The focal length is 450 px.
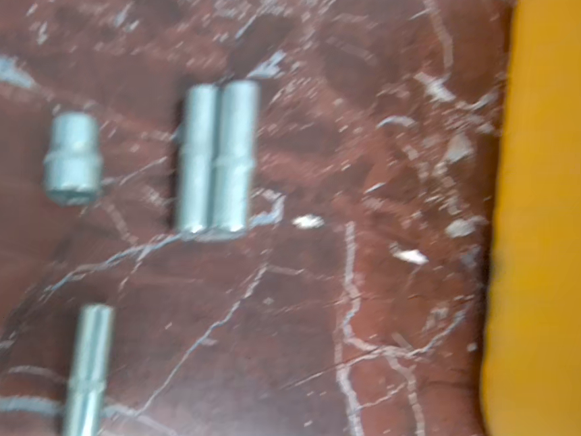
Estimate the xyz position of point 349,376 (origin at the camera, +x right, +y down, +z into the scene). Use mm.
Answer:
(21, 59, 191)

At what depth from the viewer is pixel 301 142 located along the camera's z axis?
0.616ft

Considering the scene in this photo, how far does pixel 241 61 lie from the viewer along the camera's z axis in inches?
6.98

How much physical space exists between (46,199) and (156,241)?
40 millimetres

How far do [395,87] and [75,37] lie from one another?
13.1cm

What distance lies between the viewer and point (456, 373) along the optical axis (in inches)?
8.61

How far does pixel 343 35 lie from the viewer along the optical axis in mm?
202

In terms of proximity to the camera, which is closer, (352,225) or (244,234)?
(244,234)

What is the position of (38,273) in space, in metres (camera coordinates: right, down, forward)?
(-0.081, 0.016, 0.131)

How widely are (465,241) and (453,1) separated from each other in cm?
9.7

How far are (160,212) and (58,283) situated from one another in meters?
0.04

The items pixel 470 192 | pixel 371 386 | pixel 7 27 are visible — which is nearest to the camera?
pixel 7 27

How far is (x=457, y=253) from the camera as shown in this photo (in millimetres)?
224

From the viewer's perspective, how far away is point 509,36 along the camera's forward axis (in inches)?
9.78

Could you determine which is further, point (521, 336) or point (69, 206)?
point (521, 336)

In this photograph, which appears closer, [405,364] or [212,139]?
[212,139]

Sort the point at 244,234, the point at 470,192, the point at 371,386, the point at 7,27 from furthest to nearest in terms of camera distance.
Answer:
the point at 470,192 → the point at 371,386 → the point at 244,234 → the point at 7,27

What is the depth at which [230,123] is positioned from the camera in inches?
6.25

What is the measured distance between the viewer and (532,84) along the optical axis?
0.22 metres

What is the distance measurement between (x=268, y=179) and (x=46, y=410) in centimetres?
11.1

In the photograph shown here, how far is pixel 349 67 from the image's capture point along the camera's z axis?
0.664ft

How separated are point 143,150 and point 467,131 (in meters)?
0.14

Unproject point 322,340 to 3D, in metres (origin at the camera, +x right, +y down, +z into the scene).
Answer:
(0.011, 0.045, 0.186)
